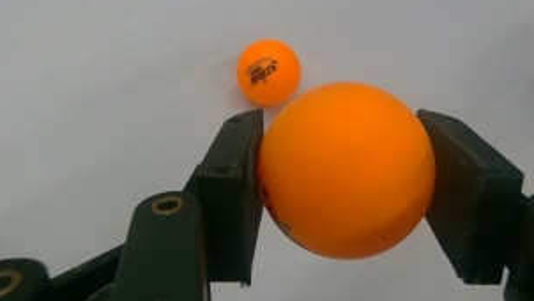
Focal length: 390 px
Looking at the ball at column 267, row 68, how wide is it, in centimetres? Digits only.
3.8

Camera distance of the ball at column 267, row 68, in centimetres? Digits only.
22.0

